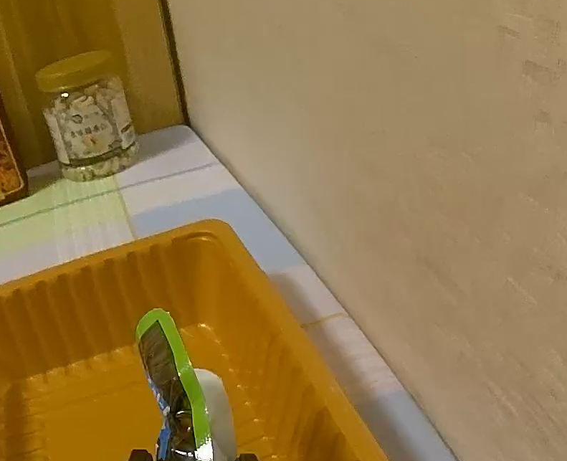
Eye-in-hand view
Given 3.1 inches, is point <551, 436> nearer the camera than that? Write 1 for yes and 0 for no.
0
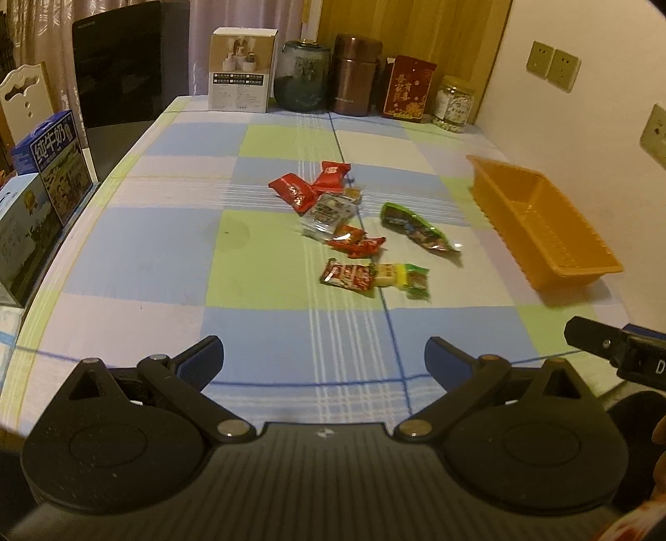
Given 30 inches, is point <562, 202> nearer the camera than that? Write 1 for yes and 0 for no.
1
